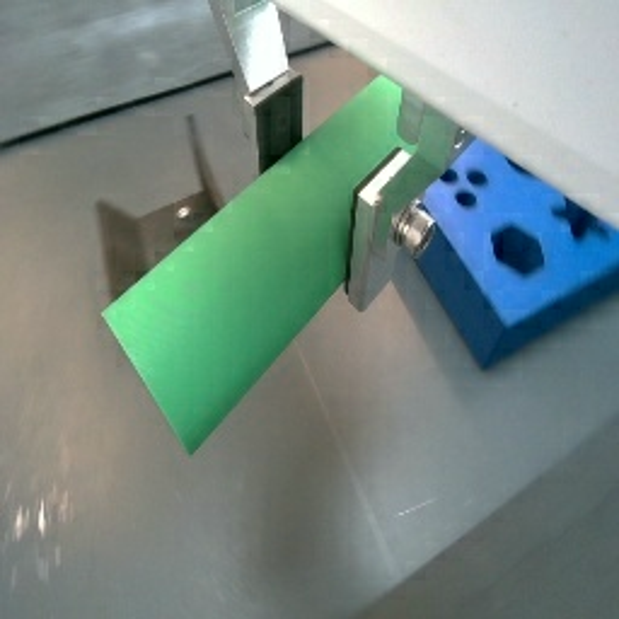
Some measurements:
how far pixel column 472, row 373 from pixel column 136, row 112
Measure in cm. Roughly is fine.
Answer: About 46 cm, straight-line.
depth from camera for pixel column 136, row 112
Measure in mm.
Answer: Depth: 486 mm.
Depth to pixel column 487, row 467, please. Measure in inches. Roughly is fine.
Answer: Looks like 11 in.
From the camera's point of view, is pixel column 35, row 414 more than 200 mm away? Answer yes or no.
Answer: yes
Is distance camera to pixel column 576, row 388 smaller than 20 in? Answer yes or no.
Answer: yes
